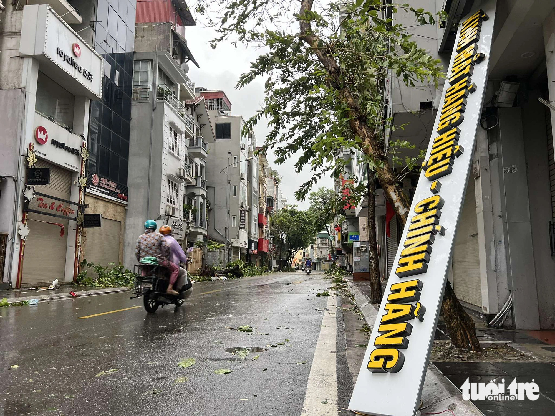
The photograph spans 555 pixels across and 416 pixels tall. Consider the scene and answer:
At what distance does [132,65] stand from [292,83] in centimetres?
2237

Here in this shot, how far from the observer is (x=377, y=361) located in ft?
10.2

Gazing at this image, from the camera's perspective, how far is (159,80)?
29906 millimetres

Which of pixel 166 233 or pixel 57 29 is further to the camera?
pixel 57 29

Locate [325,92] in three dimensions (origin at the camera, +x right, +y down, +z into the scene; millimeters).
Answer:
(840, -2034, 7285)

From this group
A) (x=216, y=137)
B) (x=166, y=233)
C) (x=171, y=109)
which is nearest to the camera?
(x=166, y=233)

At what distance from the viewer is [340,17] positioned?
9.48m

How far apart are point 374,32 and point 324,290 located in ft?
37.5

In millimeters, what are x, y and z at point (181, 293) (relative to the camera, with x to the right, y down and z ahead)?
(-2024, 1803, 8711)

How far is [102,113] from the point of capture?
23.4 m

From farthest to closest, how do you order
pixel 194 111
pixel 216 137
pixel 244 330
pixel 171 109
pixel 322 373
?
pixel 216 137, pixel 194 111, pixel 171 109, pixel 244 330, pixel 322 373

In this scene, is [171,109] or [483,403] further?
[171,109]

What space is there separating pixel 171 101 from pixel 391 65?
1057 inches

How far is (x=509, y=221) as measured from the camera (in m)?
7.01

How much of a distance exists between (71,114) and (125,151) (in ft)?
20.6

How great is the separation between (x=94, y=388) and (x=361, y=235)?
3002cm

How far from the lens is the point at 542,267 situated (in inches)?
268

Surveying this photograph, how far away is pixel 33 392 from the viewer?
3268 mm

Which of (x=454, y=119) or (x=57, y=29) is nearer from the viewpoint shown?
(x=454, y=119)

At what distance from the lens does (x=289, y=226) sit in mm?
69188

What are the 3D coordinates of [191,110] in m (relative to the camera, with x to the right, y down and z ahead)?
(-8.27, -9.33, 39.81)

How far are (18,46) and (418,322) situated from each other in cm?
1910

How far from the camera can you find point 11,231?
15234mm
